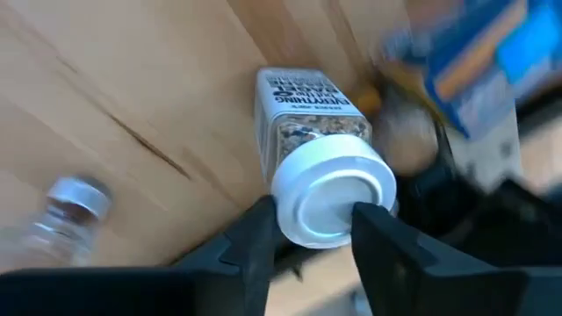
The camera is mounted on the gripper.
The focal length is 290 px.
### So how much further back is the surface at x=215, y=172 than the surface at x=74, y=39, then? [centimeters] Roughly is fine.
~6 cm

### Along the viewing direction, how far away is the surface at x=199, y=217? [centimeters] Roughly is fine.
~23 cm

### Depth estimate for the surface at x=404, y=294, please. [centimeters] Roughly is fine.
~6 cm

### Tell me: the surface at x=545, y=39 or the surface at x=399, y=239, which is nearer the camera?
the surface at x=399, y=239

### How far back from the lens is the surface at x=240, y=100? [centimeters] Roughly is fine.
~18 cm

